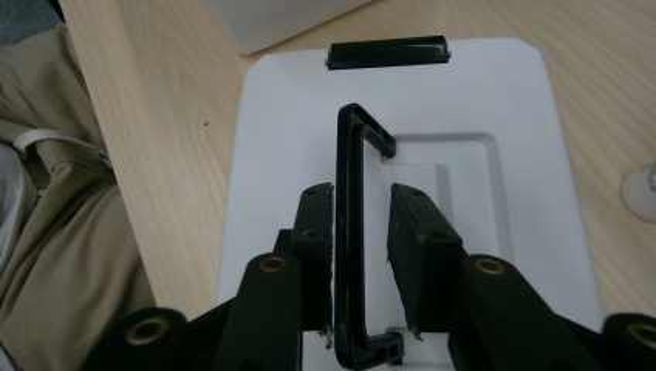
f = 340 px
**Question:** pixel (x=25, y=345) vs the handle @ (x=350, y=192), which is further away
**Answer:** Pixel (x=25, y=345)

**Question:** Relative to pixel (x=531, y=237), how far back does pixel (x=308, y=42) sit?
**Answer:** About 8.2 centimeters

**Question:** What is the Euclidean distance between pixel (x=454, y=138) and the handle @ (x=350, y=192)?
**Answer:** About 9.8 centimeters

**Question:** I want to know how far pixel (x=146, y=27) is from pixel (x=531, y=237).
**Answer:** About 29.7 centimeters

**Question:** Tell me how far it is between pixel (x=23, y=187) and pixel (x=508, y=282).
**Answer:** About 40.6 centimeters

